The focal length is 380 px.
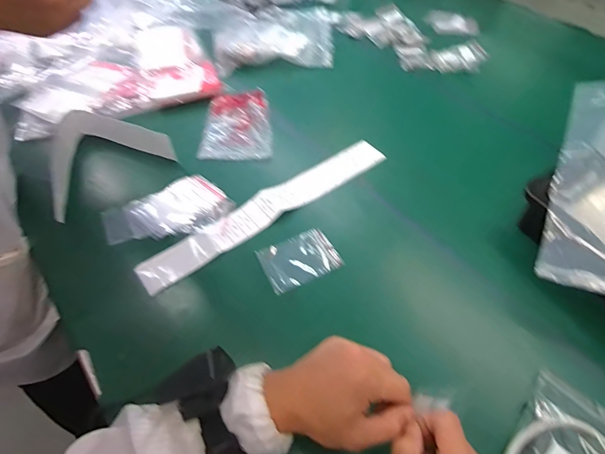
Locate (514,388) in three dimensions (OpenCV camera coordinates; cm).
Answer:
(23.7, 18.0, 42.3)

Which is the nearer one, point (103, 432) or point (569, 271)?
point (103, 432)

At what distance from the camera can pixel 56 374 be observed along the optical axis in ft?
2.269

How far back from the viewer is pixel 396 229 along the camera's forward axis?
647 millimetres

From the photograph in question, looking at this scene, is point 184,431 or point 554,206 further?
point 554,206

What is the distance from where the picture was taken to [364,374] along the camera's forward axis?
1.024 ft

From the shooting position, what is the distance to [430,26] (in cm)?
95.8

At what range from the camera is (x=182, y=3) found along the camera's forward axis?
86.5cm

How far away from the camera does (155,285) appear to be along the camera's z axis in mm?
506

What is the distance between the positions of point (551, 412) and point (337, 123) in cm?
62.9

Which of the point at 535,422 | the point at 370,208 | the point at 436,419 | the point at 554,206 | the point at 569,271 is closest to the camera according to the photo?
the point at 436,419

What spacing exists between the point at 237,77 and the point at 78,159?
0.371m

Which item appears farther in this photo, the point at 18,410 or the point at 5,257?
the point at 18,410

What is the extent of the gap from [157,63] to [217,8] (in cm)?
25.3

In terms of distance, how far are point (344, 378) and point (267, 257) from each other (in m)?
0.247

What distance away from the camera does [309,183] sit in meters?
0.621

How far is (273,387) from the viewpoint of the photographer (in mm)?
330

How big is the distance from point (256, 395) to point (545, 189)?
18.05 inches

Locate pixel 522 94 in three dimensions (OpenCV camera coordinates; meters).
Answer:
(0.442, -0.267, 0.762)

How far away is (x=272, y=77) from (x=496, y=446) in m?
0.765

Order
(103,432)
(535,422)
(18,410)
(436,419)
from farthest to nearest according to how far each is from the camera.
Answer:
(18,410) → (535,422) → (103,432) → (436,419)

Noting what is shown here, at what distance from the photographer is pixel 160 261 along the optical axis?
1.738 feet

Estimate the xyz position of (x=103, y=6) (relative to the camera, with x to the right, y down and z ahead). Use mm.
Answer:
(-502, -555, 952)
